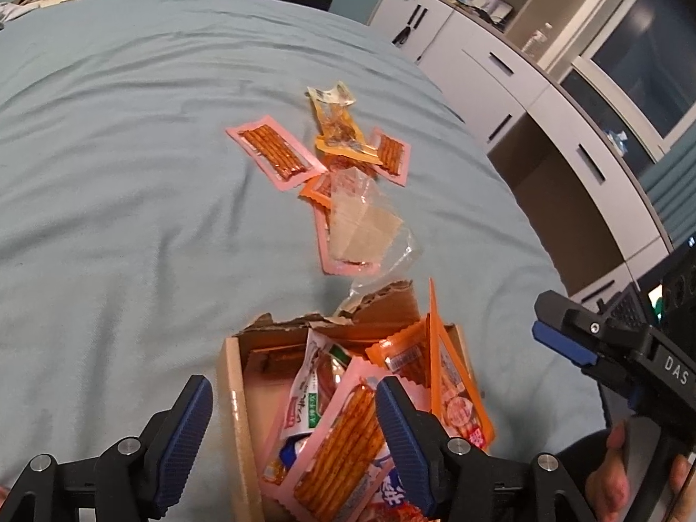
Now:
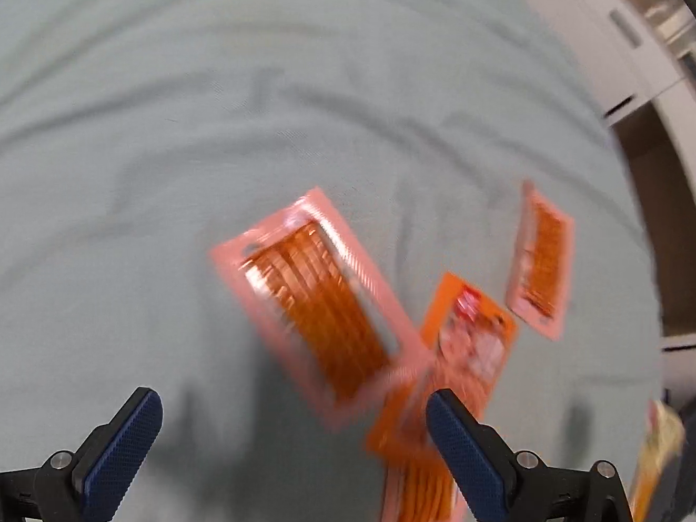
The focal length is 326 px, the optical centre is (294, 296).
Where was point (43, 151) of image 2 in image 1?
[139, 92]
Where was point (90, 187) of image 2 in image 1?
[168, 104]
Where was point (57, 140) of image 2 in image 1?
[146, 89]
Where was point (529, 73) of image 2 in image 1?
[384, 90]
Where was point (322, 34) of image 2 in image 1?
[267, 71]
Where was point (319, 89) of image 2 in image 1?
[266, 89]
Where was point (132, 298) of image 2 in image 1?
[189, 134]
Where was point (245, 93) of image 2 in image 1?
[235, 87]
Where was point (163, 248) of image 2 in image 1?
[204, 123]
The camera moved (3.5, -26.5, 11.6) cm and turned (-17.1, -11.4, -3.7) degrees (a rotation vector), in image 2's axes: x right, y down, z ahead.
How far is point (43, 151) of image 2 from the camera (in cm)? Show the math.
In image 1: (139, 92)
Lens distortion: too large to triangulate
Estimated depth: about 14.0 cm
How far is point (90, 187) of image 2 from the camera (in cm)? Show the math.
In image 1: (168, 104)
Lens distortion: too large to triangulate
Estimated depth: about 14.3 cm
